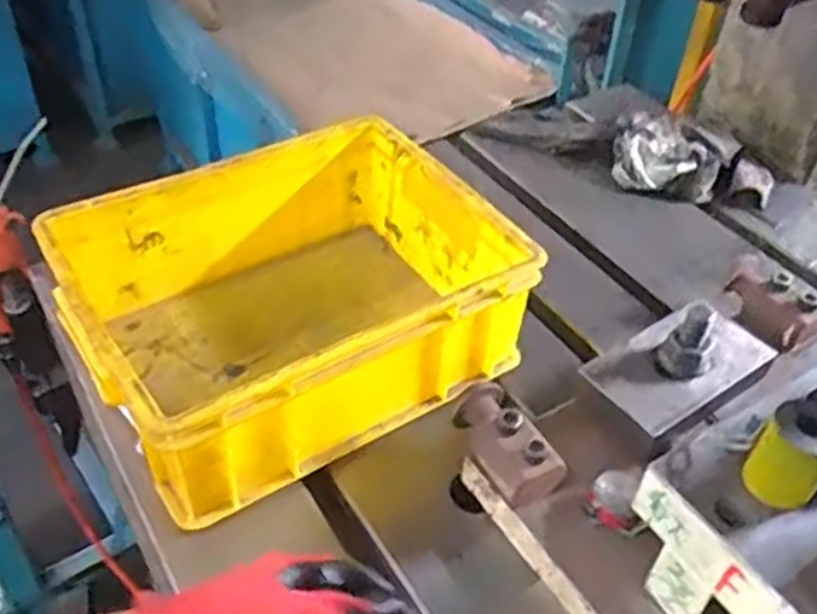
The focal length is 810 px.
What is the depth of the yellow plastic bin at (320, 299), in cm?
70.4
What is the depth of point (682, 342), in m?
0.610
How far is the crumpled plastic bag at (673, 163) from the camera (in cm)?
97.9
